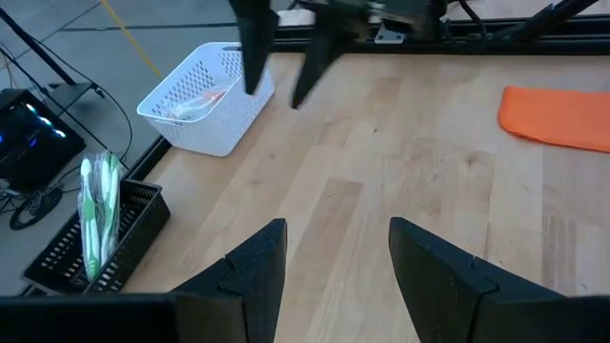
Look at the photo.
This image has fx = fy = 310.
Getting the TCP in line with the black slatted basket located at x=53, y=272 takes 32.9 cm to the left and 19.1 cm down.
The left/right displacement of the white basket located at x=208, y=134 relative to the tool tip is 15.4 cm to the left.
The black slatted basket located at x=53, y=272 lies ahead of the gripper tips, along the gripper axis, by 22.0 cm.
